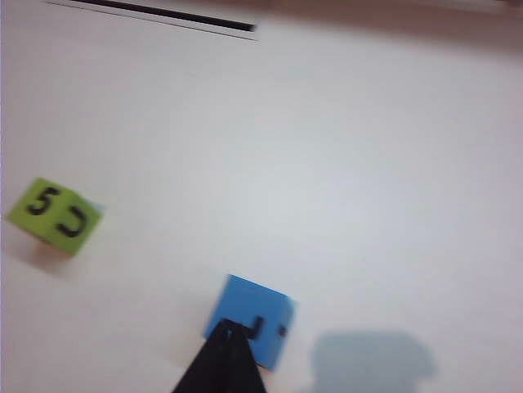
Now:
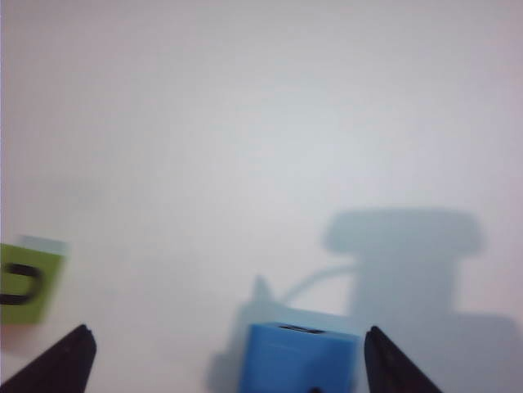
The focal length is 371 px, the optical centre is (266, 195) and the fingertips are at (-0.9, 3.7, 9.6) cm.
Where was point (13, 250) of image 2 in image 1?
[77, 196]
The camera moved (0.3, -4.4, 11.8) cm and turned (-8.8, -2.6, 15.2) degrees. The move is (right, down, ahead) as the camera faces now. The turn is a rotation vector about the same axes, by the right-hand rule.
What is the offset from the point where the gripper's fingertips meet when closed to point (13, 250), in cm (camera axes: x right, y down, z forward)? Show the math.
Match in image 1: (77, 196)
Lens distortion: small
Corrected for the turn = (77, 196) rotated by (8.8, 2.6, -15.2) degrees = (97, 187)
Shift in x = 97 - 13 = 84 px
Pixels from centre = 97 - 266 = -169 px
Depth = (focal length * move right - pixels from centre * move ahead) / shift = (371 * 0.3 - (-169) * 11.8) / 84 = (111.3 - (-1994.2)) / 84 = 2105.5 / 84 = 25.1 cm
Right of the camera = (x - centre x) * depth / focal length = (13 - 266) * 25.1 / 371 = -17.1 cm
Down from the camera = (y - centre y) * depth / focal length = (250 - 195) * 25.1 / 371 = 3.7 cm
Offset = (right, down, depth) - fingertips = (-17.1, 3.7, 25.1) - (-0.9, 3.7, 9.6) = (-16.2, 0.0, 15.5) cm
Is that point where the fingertips would close? no
